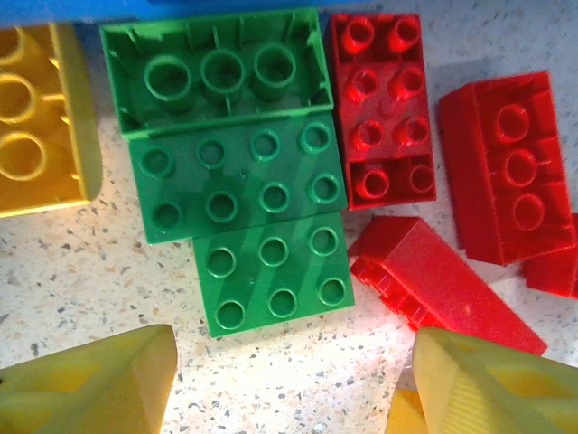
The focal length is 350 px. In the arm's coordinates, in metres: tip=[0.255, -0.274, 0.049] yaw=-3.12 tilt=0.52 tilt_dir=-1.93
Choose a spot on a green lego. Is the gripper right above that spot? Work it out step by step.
Green lego: pixel (274, 273)
Where the gripper would land: (283, 328)
Gap right in the image: about -0.003 m
Gap up in the image: about 0.017 m
Image right, in the arm's axes = (cos(yaw), sin(yaw)) = (cos(-3.12), sin(-3.12)) = (-1.000, -0.022)
Image up, in the arm's axes = (-sin(yaw), cos(yaw)) = (0.022, -1.000)
Move = gap right * image right + gap up * image up = -0.003 * (-1.000, -0.022) + 0.017 * (0.022, -1.000) = (0.003, -0.017) m
New position = tip + move = (0.255, -0.274) + (0.003, -0.017) = (0.258, -0.291) m
Distance to move = sqrt(0.003^2 + (-0.017)^2) = 0.017 m
Lined up (within 0.02 m)? 0.017 < 0.02, so yes
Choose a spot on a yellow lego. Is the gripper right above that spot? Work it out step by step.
Yellow lego: pixel (51, 162)
Where the gripper would land: (283, 328)
Gap right in the image: about -0.065 m
Gap up in the image: about 0.049 m
Image right, in the arm's axes = (cos(yaw), sin(yaw)) = (cos(-3.12), sin(-3.12)) = (-1.000, -0.022)
Image up, in the arm's axes = (-sin(yaw), cos(yaw)) = (0.022, -1.000)
Move = gap right * image right + gap up * image up = -0.065 * (-1.000, -0.022) + 0.049 * (0.022, -1.000) = (0.066, -0.048) m
New position = tip + move = (0.255, -0.274) + (0.066, -0.048) = (0.321, -0.322) m
Distance to move = sqrt(0.066^2 + (-0.048)^2) = 0.082 m
Lined up (within 0.02 m)? 0.082 >= 0.02, so no
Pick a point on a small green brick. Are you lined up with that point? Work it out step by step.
Small green brick: pixel (223, 180)
Where the gripper would land: (283, 328)
Gap right in the image: about -0.018 m
Gap up in the image: about 0.045 m
Image right, in the arm's axes = (cos(yaw), sin(yaw)) = (cos(-3.12), sin(-3.12)) = (-1.000, -0.022)
Image up, in the arm's axes = (-sin(yaw), cos(yaw)) = (0.022, -1.000)
Move = gap right * image right + gap up * image up = -0.018 * (-1.000, -0.022) + 0.045 * (0.022, -1.000) = (0.019, -0.045) m
New position = tip + move = (0.255, -0.274) + (0.019, -0.045) = (0.274, -0.319) m
Distance to move = sqrt(0.019^2 + (-0.045)^2) = 0.049 m
Lined up (within 0.02 m)? 0.049 >= 0.02, so no
